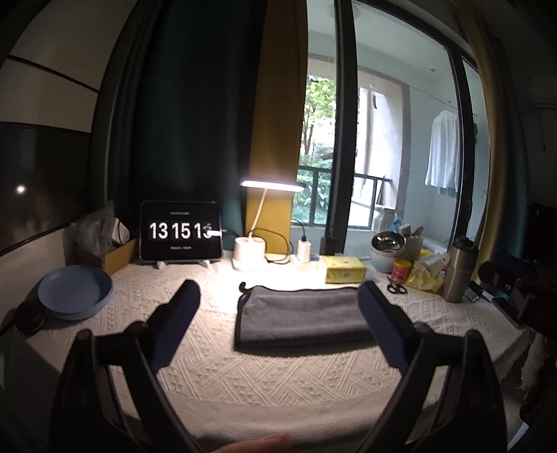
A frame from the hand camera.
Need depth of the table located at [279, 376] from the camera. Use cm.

24.8 centimeters

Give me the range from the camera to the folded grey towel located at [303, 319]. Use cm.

38.0 centimeters

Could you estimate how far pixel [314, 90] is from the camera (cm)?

211.5 centimeters

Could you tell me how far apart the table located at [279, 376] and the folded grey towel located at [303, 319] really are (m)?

0.145 meters

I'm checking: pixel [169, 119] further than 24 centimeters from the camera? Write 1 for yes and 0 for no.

1

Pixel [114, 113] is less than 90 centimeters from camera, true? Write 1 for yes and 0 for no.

1

